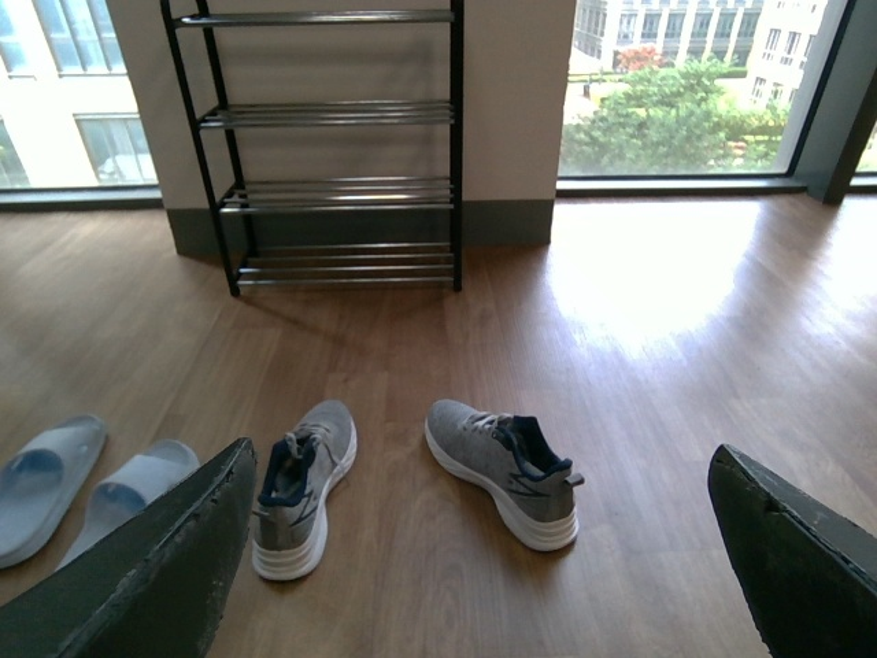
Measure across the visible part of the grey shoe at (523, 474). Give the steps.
Real span: about 24.1 cm
Edges: (445, 401), (577, 526)
Span in pixels = sqrt((577 - 445)^2 + (526 - 401)^2) = 182 px
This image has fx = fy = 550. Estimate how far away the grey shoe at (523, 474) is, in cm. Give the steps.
Depth = focal length * real span / span in pixels = 550 * 24.1 / 182 = 72.8 cm
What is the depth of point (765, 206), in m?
1.629
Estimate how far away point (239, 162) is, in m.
1.265
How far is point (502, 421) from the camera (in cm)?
68.5
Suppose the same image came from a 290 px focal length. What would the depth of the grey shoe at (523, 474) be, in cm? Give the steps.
Depth = focal length * real span / span in pixels = 290 * 24.1 / 182 = 38.4 cm
